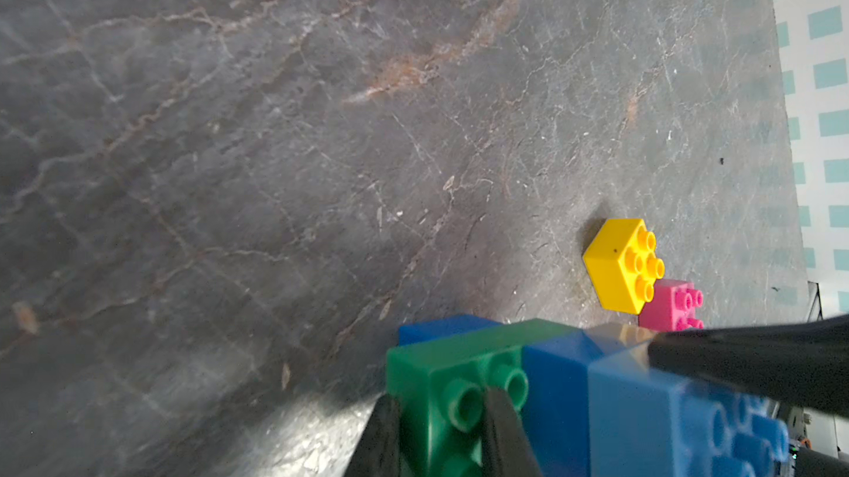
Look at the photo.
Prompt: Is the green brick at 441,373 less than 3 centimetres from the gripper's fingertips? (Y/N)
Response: Y

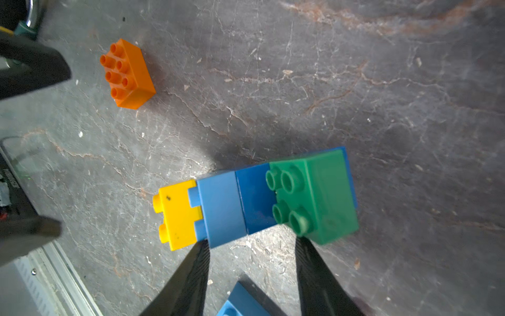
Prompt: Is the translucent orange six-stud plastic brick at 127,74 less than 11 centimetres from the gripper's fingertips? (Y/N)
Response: N

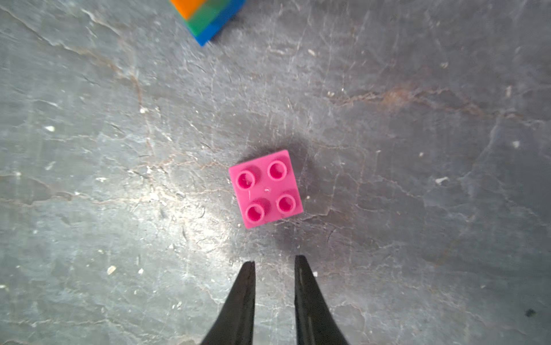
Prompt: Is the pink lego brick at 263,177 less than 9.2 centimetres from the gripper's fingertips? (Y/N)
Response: Y

